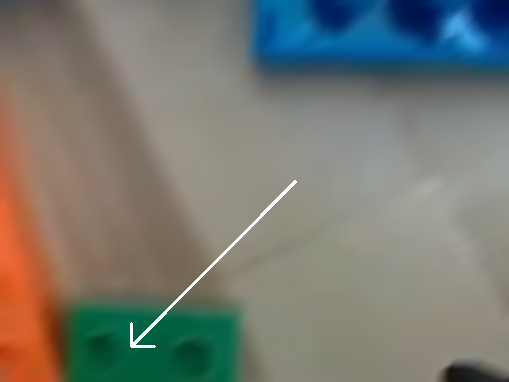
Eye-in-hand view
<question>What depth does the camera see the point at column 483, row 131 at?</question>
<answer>0.162 metres</answer>
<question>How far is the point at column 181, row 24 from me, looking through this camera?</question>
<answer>0.163 metres</answer>
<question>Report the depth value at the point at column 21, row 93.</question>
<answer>0.164 metres</answer>
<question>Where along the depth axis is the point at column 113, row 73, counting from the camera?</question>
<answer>0.163 metres</answer>
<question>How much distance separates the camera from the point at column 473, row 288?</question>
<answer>0.162 metres</answer>
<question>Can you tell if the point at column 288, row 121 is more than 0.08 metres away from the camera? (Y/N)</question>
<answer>Y</answer>
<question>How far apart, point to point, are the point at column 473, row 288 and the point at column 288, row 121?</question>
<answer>0.048 metres</answer>
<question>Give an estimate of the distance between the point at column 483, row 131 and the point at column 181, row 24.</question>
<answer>0.062 metres</answer>
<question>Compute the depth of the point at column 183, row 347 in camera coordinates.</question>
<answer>0.148 metres</answer>
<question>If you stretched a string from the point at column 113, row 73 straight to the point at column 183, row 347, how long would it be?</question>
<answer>0.057 metres</answer>
